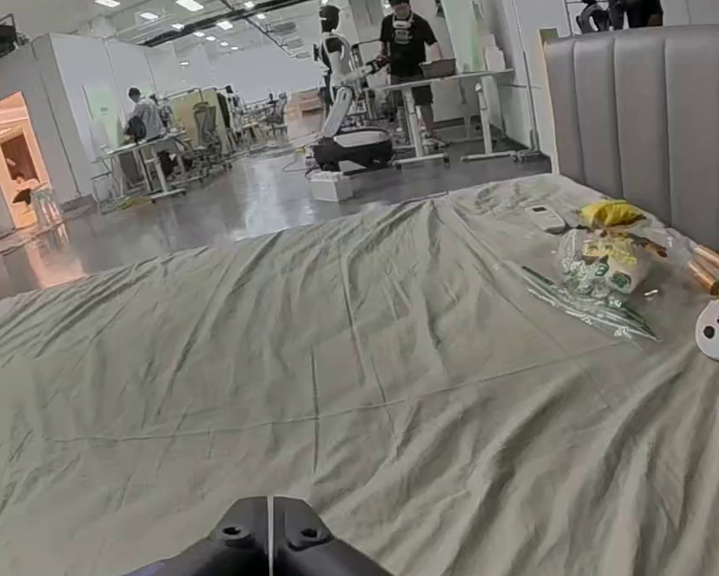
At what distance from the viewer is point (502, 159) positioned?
3543mm

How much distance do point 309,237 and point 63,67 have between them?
5971mm

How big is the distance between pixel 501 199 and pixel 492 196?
33mm

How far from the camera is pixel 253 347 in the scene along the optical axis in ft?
2.091

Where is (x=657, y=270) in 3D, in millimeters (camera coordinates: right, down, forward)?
(441, -28, 610)

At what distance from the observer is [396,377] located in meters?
0.527

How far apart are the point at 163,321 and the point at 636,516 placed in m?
0.738

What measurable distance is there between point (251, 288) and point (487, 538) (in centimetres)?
62.2

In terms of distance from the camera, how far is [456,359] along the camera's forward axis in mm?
539

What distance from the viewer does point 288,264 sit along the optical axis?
0.907 meters

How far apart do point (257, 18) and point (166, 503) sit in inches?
265.86

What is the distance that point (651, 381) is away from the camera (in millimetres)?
432

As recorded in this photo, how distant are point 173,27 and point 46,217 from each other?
3214 mm

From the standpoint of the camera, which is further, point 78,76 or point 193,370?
point 78,76

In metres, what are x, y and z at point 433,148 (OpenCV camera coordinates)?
(0.699, -1.255, 4.142)

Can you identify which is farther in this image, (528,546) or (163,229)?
(163,229)

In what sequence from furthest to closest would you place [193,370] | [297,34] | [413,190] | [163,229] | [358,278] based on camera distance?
[297,34], [163,229], [413,190], [358,278], [193,370]

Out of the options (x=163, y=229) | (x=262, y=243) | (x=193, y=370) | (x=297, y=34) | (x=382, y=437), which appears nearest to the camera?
(x=382, y=437)

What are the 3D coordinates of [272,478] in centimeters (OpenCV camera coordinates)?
(-7.7, 17.8, 41.0)

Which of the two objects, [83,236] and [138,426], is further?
[83,236]

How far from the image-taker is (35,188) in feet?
17.322

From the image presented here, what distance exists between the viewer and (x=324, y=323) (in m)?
0.667

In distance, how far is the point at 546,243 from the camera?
30.34 inches
